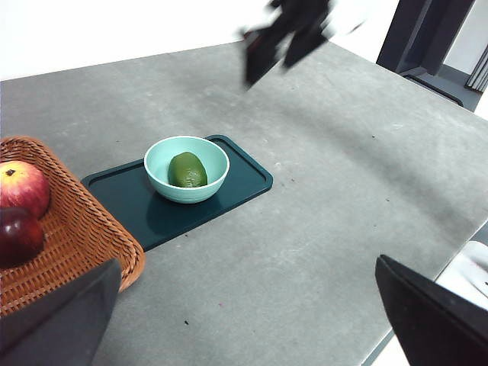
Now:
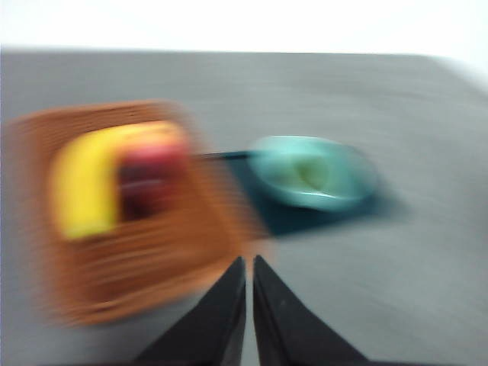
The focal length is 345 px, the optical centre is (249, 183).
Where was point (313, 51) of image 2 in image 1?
[182, 47]
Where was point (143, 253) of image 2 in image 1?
[38, 287]
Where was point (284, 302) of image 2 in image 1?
on the gripper
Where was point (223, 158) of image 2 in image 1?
[108, 172]
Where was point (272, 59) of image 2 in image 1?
[142, 62]
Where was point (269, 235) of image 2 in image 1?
[167, 234]
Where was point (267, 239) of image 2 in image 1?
[165, 238]
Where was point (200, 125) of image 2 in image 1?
[76, 145]
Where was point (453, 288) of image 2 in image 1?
[333, 232]
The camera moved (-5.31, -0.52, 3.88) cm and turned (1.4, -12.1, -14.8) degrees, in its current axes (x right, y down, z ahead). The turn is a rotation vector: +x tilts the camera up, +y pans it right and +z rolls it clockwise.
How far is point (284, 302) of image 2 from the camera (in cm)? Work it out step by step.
Same point in image 1: it moves with the camera, so can't triangulate
Depth by eye ≈ 8.9 cm
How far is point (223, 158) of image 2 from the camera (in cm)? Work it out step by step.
Same point in image 1: (108, 172)
Lens distortion: small
Without the rotation = (108, 172) rotated by (-1.4, 12.1, 14.8) degrees = (193, 156)
Shift in x = 193 − 223 = -30 px
Pixels from centre = 193 − 249 = -56 px
Depth = (focal length × move right − pixels from centre × move ahead) ÷ shift = (345 × (-5.31) − (-56) × 3.88) ÷ (-30) = (-1831.95 − (-217.28)) ÷ (-30) = -1614.67 ÷ (-30) = 53.8 cm
